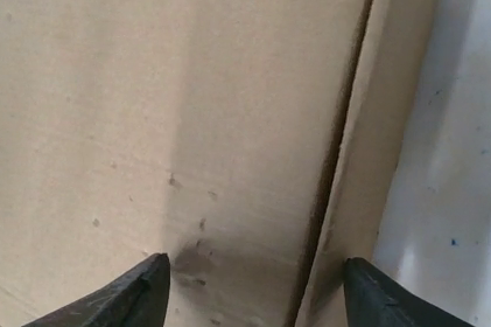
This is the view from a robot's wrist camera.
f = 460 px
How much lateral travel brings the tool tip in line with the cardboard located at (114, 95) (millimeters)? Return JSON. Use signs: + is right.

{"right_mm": -48}

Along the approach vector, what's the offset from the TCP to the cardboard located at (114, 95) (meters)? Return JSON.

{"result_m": 0.052}

